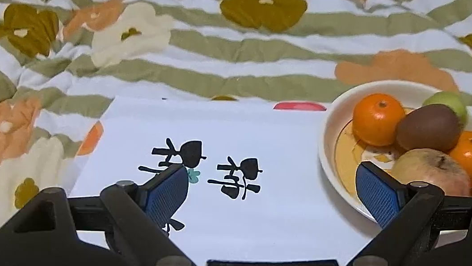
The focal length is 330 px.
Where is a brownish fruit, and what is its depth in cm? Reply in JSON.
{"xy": [429, 126], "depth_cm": 28.4}
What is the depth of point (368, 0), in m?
1.006
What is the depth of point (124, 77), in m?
0.752
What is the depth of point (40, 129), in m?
0.623
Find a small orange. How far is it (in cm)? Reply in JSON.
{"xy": [379, 112], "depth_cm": 32.6}
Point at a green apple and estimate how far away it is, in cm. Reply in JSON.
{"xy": [446, 96], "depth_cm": 33.0}
